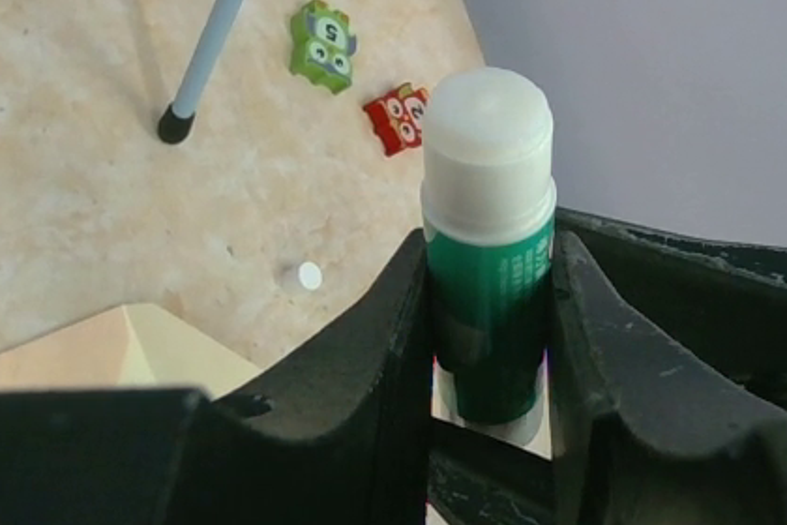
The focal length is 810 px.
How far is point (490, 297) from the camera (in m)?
0.12
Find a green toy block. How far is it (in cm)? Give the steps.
Location: (319, 25)
Edge pixels: (324, 2), (324, 87)
Span in pixels = 87 − 2 = 85 px
True span ≈ 7.2 cm
Distance = focal length × true span ÷ span in pixels = 810 × 7.2 ÷ 85 = 68.6 cm
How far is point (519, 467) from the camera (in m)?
0.13
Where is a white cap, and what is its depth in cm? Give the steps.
Location: (490, 119)
Edge pixels: (488, 68), (488, 244)
Span in pixels = 244 − 68 = 176 px
True span ≈ 2.4 cm
Distance = focal length × true span ÷ span in pixels = 810 × 2.4 ÷ 176 = 11.0 cm
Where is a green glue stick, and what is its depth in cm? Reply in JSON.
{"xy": [490, 197], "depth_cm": 10.7}
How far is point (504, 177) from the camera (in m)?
0.10
